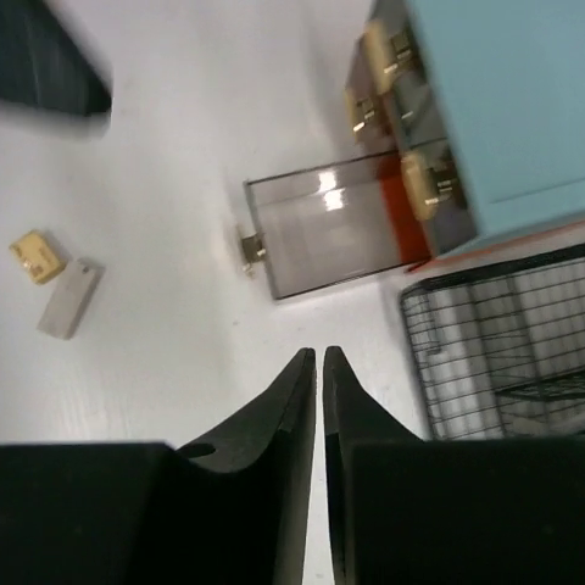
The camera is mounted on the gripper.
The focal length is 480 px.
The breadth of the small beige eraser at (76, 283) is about 2.4 cm.
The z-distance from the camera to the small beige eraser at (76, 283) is 34.1 cm.
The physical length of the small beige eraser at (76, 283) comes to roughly 5.6 cm.
